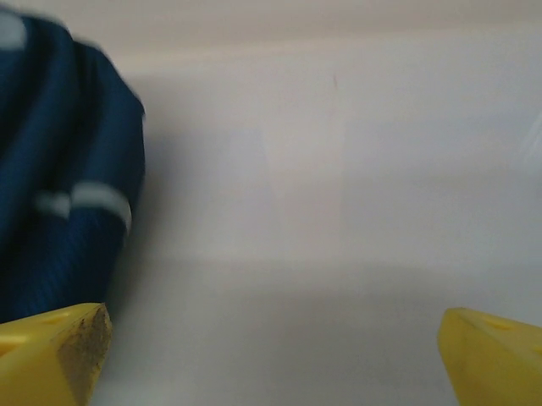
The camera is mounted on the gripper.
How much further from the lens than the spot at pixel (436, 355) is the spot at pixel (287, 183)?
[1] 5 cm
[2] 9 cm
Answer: [2] 9 cm
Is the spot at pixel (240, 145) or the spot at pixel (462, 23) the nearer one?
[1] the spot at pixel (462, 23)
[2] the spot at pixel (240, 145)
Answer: [2] the spot at pixel (240, 145)
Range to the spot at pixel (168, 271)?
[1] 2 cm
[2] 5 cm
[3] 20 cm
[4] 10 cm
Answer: [3] 20 cm
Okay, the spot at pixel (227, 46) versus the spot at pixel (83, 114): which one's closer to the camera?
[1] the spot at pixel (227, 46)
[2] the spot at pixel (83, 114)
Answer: [2] the spot at pixel (83, 114)
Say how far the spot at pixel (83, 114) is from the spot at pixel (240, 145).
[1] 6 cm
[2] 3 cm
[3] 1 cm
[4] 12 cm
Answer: [4] 12 cm
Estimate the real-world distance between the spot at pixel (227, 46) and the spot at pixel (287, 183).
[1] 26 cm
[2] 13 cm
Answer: [1] 26 cm
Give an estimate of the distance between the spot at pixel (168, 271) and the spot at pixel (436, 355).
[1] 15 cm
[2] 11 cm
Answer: [1] 15 cm
